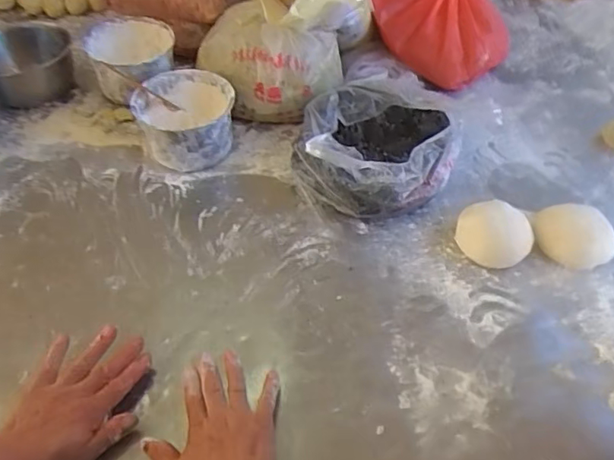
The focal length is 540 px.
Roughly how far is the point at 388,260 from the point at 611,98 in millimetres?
575

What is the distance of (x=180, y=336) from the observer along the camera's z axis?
26.36 inches

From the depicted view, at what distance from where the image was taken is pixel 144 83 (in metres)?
0.867

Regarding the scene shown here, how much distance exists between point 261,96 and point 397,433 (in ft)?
1.844

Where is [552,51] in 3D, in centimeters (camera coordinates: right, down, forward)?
(49.2, -35.7, 108.3)

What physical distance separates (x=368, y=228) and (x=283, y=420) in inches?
12.05

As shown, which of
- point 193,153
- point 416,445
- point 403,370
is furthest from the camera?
point 193,153

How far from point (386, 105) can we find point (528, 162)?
0.251 metres

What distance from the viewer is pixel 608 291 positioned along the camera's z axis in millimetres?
717

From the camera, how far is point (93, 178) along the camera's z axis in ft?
2.772

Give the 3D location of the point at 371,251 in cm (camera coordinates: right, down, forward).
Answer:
(9.1, 3.0, 76.2)

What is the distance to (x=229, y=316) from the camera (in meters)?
0.691

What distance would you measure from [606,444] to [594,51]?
0.809m

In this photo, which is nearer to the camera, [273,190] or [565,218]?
[565,218]

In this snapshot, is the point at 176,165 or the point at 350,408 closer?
the point at 350,408

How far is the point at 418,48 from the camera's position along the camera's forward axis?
3.237 feet

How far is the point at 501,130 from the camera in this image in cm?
92.8

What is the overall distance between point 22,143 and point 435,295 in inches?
28.03

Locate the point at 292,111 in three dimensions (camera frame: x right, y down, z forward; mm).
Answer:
(-24, -196, 893)

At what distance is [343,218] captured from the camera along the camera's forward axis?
802mm

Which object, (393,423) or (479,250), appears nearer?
(393,423)

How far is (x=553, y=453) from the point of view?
583 mm

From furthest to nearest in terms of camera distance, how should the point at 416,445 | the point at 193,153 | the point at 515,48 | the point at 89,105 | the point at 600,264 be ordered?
the point at 515,48 → the point at 89,105 → the point at 193,153 → the point at 600,264 → the point at 416,445
